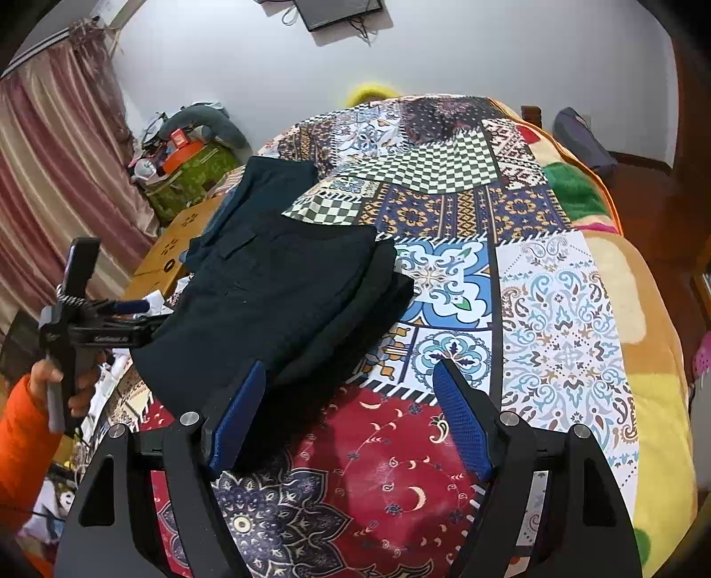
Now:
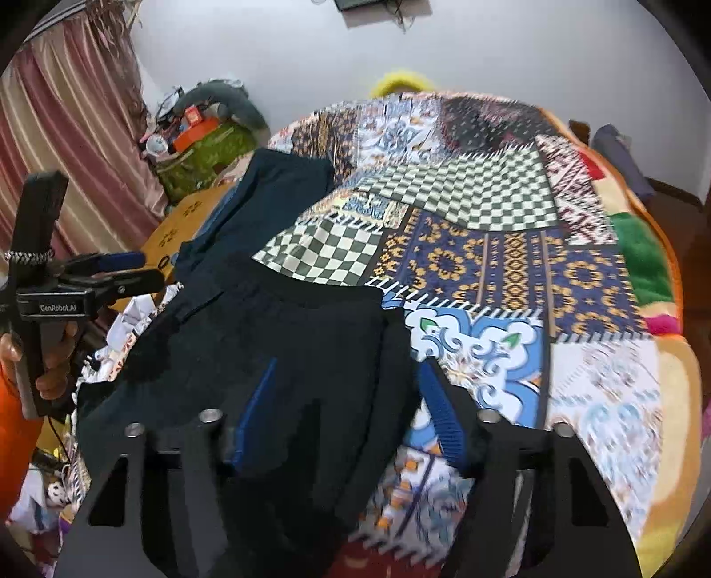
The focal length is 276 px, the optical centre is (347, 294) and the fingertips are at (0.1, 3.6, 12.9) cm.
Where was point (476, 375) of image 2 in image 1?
[441, 276]
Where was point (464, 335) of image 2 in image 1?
[429, 255]
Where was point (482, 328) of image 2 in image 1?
[442, 250]
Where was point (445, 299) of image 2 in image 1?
[413, 237]
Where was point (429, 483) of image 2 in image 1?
[418, 342]
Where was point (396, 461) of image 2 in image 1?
[389, 331]
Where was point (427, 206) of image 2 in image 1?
[394, 181]
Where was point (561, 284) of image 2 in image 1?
[501, 215]
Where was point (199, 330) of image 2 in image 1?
[238, 262]
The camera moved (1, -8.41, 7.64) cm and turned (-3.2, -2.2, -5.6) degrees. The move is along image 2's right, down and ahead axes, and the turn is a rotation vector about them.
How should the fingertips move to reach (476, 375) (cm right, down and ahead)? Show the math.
In image 1: (441, 276)
Lens distortion: too large to triangulate
Estimated depth ≈ 18.5 cm
Right of the camera ≈ 9.8 cm
Down from the camera ≈ 6.1 cm
Offset = (right, down, depth) - fingertips = (9.8, 6.1, 18.5) - (0.1, 3.6, 12.9) = (9.7, 2.5, 5.6) cm
If I closed now, would that point be between the fingertips? no
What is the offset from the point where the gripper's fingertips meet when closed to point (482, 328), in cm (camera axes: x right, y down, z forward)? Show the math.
In image 1: (442, 250)
Lens distortion: too large to triangulate
Estimated depth ≈ 21.3 cm
Right of the camera ≈ 11.5 cm
Down from the camera ≈ 2.9 cm
Offset = (right, down, depth) - fingertips = (11.5, 2.9, 21.3) - (0.1, 3.6, 12.9) = (11.4, -0.7, 8.4) cm
If I closed now, would that point be between the fingertips? no
